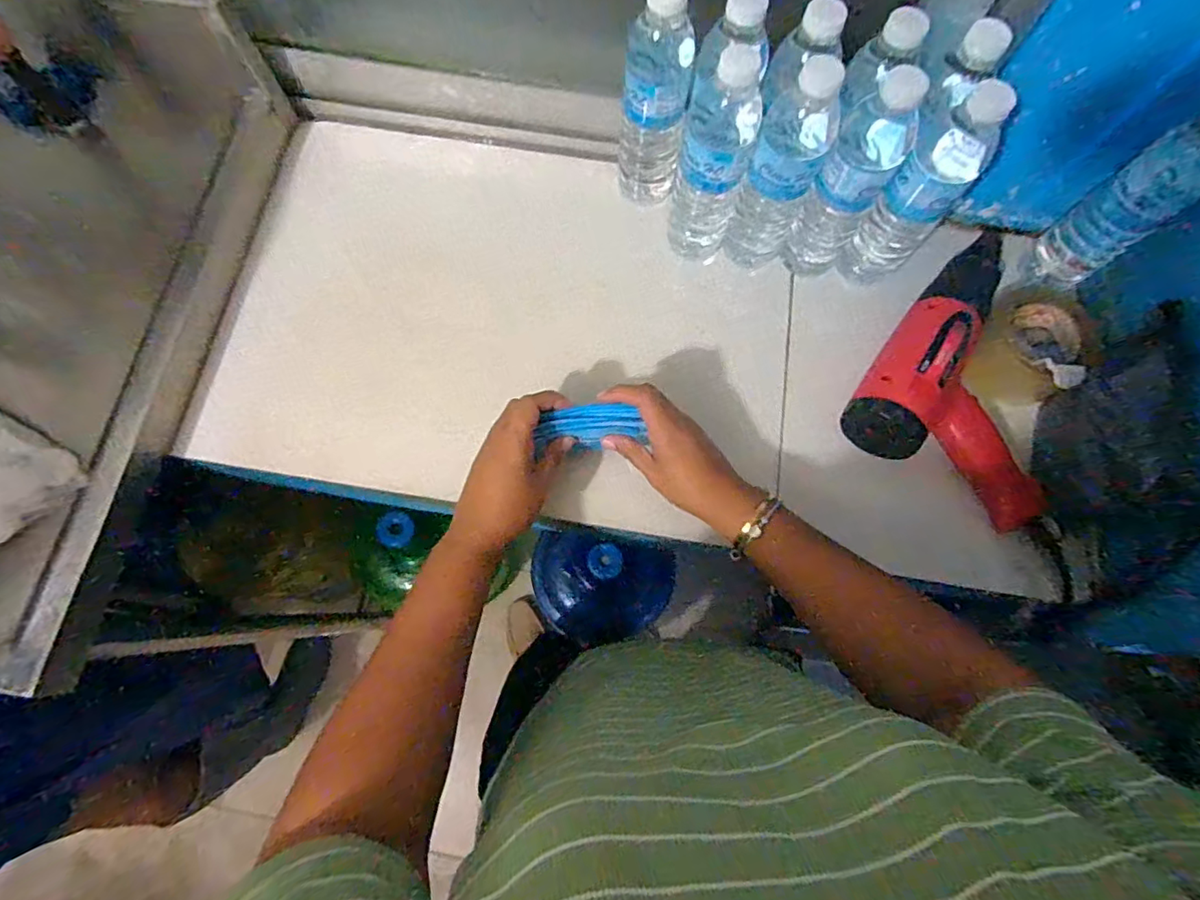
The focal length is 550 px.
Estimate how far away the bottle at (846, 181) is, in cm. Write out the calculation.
Opposite edges: (921, 69), (786, 266)
Physical size ≈ 21.9 cm
Size in pixels = √((921 − 786)² + (266 − 69)²) = 239 px
Depth = focal length × physical size / size in pixels = 550 × 21.9 / 239 = 50.4 cm
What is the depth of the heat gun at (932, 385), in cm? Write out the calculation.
Opposite edges: (966, 246), (1012, 532)
Physical size ≈ 27.3 cm
Size in pixels = √((1012 − 966)² + (532 − 246)²) = 290 px
Depth = focal length × physical size / size in pixels = 550 × 27.3 / 290 = 51.8 cm
